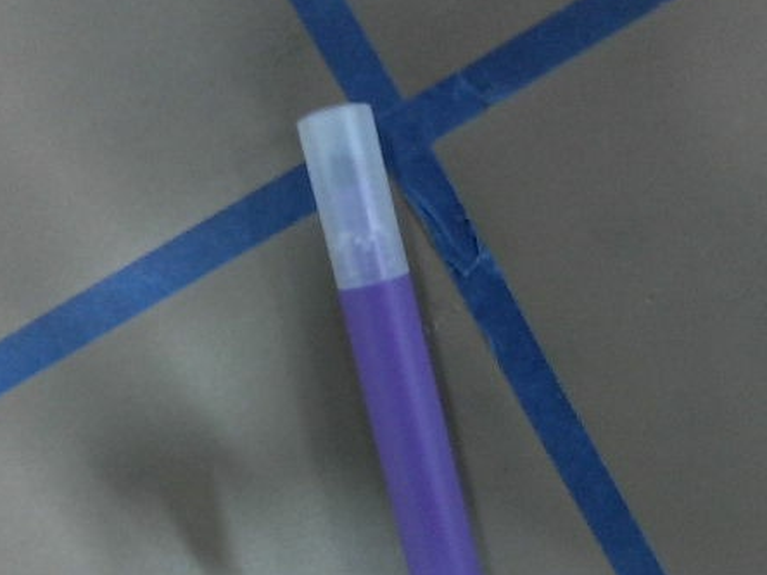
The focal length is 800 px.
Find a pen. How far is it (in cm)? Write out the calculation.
Pixel: (339, 139)
Edges: (369, 416), (438, 400)
Size in the image = √((438 − 369)² + (416 − 400)²) = 71 px
Actual size ≈ 1.5 cm
Distance from the camera = focal length × actual size / size in the image = 800 × 1.5 / 71 = 16.9 cm
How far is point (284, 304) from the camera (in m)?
0.175
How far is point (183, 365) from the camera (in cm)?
17.6
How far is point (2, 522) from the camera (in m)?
0.179
